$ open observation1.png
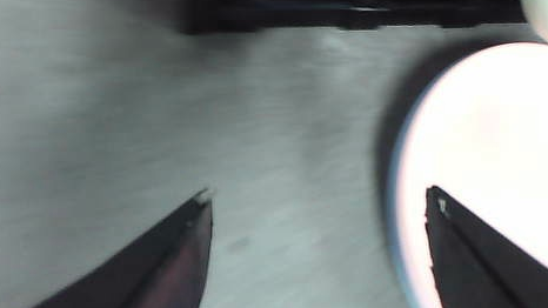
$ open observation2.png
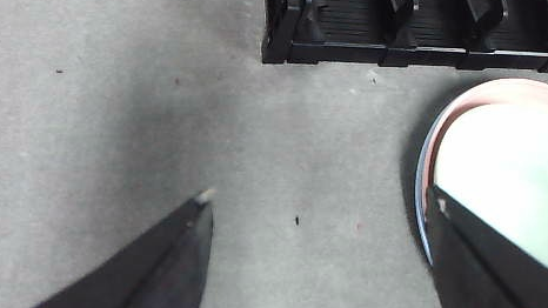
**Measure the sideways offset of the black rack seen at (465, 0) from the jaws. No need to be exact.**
Right 116 mm

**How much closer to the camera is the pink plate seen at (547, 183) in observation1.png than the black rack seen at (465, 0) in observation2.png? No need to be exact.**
95 mm

